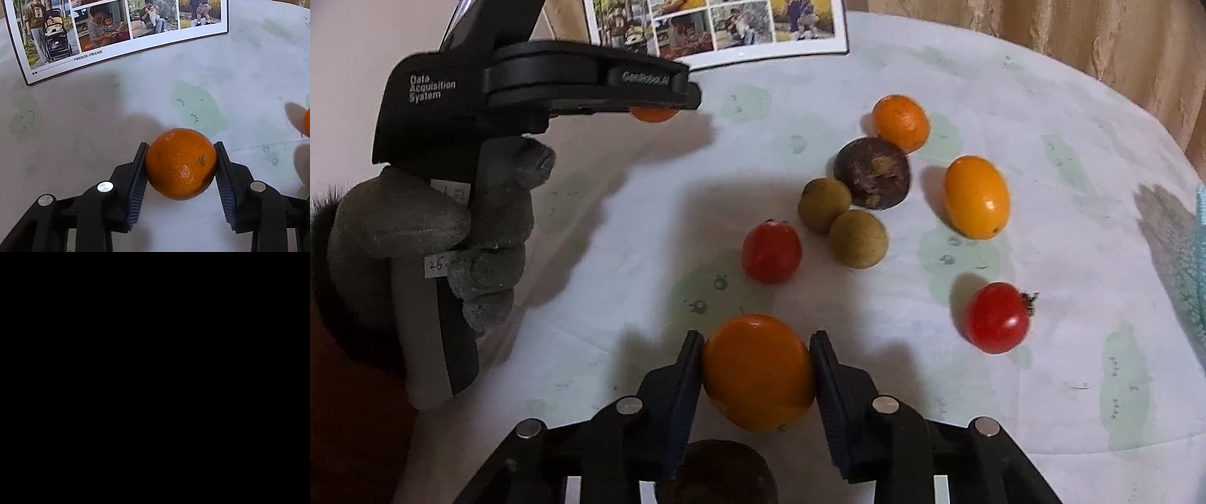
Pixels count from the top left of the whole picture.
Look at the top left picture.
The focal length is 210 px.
Looking at this photo, is the tablecloth at pixel (250, 61) farther from the camera than the mandarin at pixel (179, 163)? Answer yes or no.
=> Yes
Tell me the distance from the viewpoint to point (276, 145). Use millimeters. Reply in plain English.
=> The camera sees point (276, 145) at a depth of 167 mm.
Find the distance between point (170, 160) and the camera. Use millimeters. Reply in plain English.
=> Point (170, 160) has a depth from the camera of 95 mm.
What distance separates point (138, 29) from the camera in millimeters? Reply in plain English.
=> Measured from the camera, point (138, 29) is 231 mm away.
How far are point (249, 22) and the mandarin at pixel (179, 163) from each other in millimeters? Reply in plain English.
=> As the crow flies, point (249, 22) to the mandarin at pixel (179, 163) is 315 mm.
Pick the nearer of point (121, 161) and point (249, 22). Reply in plain English.
=> The nearer to the camera, of point (121, 161) and point (249, 22), is point (121, 161).
Depth reading at point (170, 220) in millimeters? Reply in plain English.
=> Point (170, 220) sits 140 mm from the camera.
